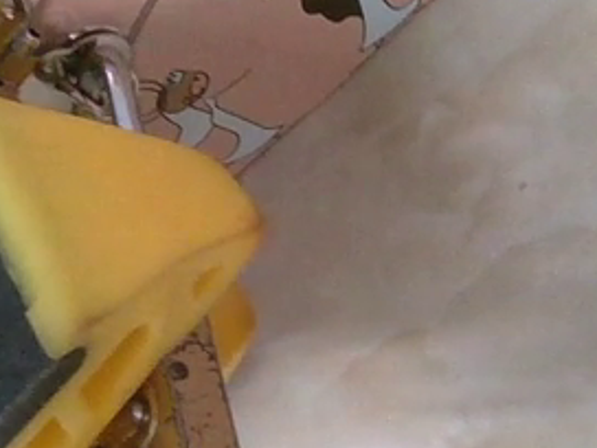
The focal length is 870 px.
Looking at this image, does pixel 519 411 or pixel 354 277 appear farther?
pixel 354 277

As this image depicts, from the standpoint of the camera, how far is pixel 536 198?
0.502 ft

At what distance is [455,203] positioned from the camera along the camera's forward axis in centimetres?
16.1

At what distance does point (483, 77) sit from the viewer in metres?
0.164

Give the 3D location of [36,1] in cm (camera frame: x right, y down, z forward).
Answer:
(-3.8, -3.2, 12.5)

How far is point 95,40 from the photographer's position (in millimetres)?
133

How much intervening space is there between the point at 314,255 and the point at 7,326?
0.332 feet

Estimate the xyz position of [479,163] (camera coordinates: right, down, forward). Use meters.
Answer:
(0.032, -0.011, 0.161)

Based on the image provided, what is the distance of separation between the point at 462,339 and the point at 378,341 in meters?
0.017

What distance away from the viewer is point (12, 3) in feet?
0.403

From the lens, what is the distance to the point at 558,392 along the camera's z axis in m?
0.143

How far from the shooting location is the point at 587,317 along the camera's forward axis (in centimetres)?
14.4

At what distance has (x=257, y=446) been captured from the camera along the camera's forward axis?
0.573ft

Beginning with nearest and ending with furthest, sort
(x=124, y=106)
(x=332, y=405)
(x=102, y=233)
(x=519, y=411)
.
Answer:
(x=102, y=233), (x=124, y=106), (x=519, y=411), (x=332, y=405)

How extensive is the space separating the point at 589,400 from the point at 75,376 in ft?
0.291

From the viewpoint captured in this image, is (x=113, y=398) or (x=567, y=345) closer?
(x=113, y=398)

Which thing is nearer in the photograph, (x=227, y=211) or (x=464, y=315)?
(x=227, y=211)

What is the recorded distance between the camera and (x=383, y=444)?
0.159 metres

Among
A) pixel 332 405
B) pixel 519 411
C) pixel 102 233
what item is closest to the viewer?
pixel 102 233

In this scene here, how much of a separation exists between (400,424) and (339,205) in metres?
0.045

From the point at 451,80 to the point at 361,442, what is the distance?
0.070 metres

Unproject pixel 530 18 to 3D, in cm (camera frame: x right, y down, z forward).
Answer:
(4.1, -3.6, 16.1)
